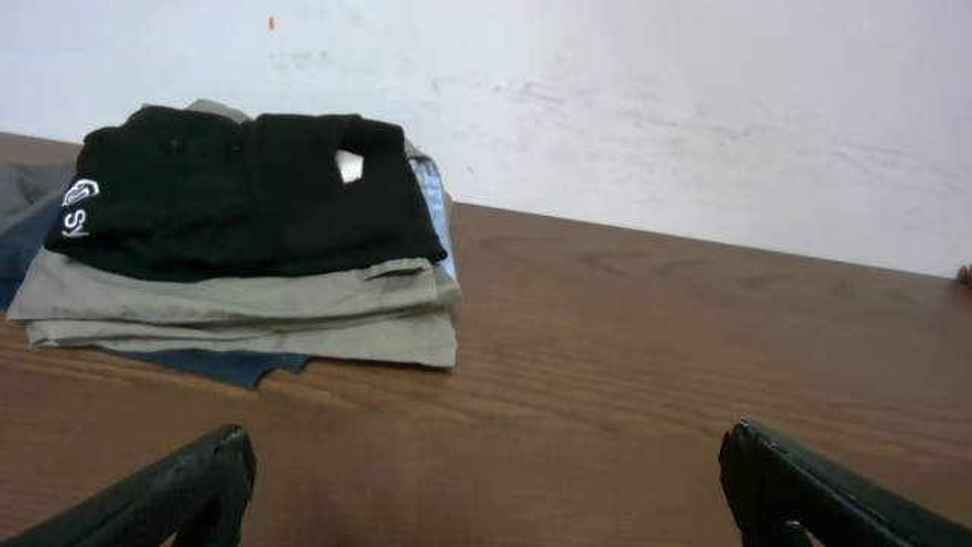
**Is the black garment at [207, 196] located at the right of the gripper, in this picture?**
No.

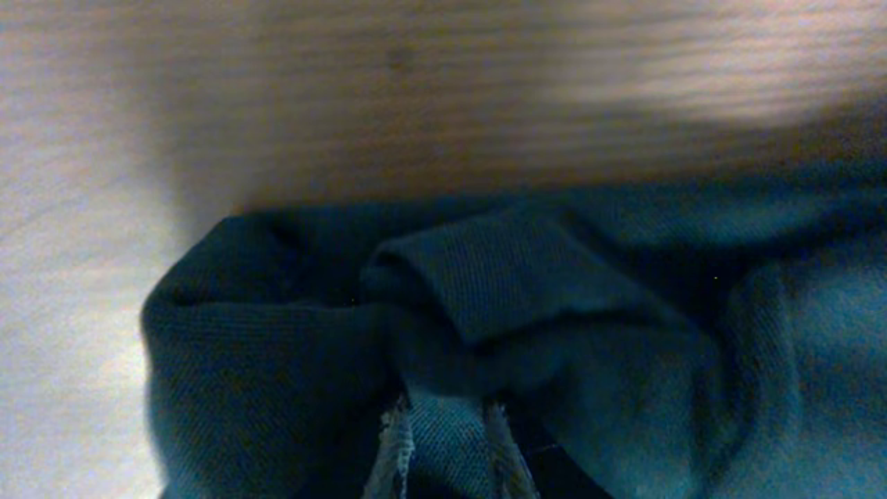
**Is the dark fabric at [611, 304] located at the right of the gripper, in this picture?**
Yes.

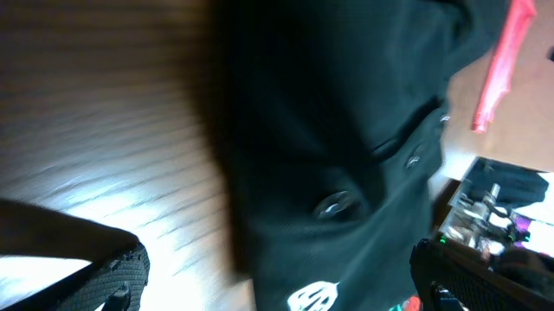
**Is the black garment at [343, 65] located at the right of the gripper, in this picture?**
Yes.

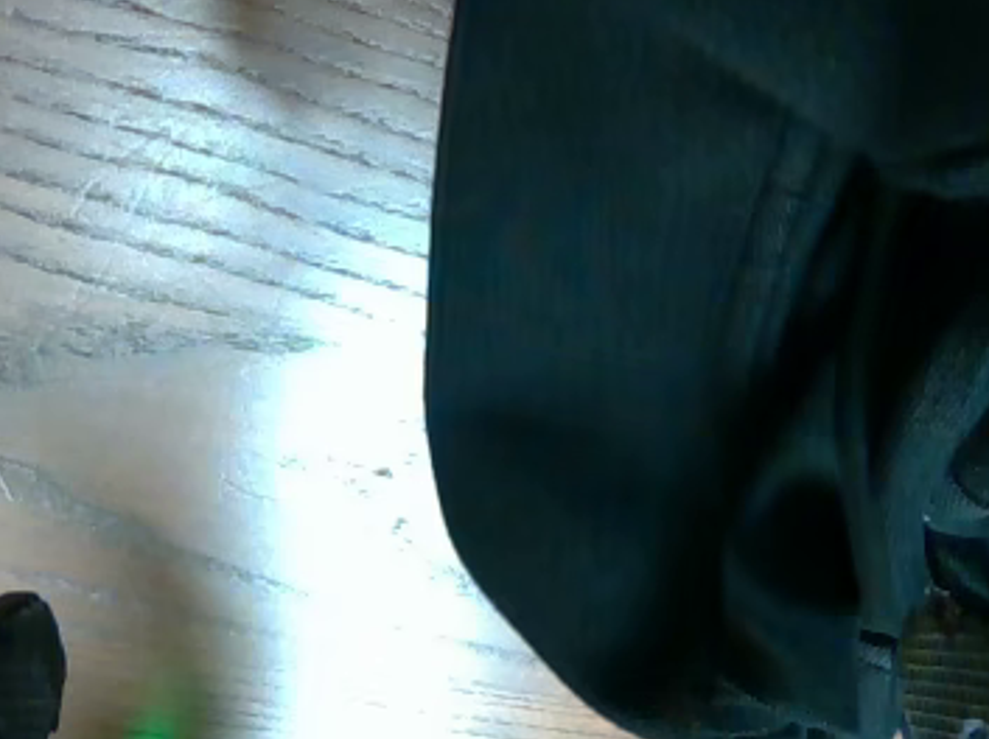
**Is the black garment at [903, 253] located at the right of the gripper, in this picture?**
Yes.

